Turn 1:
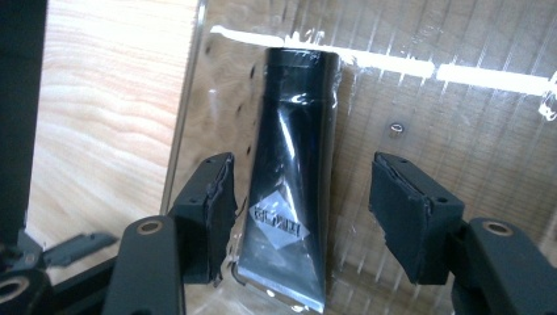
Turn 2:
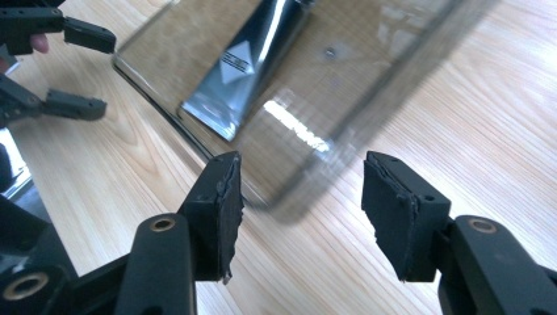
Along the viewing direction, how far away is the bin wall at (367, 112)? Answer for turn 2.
21.8 centimetres.
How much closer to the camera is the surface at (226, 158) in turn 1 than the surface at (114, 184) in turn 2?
15.4 centimetres.
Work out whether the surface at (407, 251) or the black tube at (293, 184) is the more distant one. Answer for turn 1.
The black tube at (293, 184).
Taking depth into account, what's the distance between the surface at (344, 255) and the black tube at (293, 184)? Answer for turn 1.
5.8 centimetres.
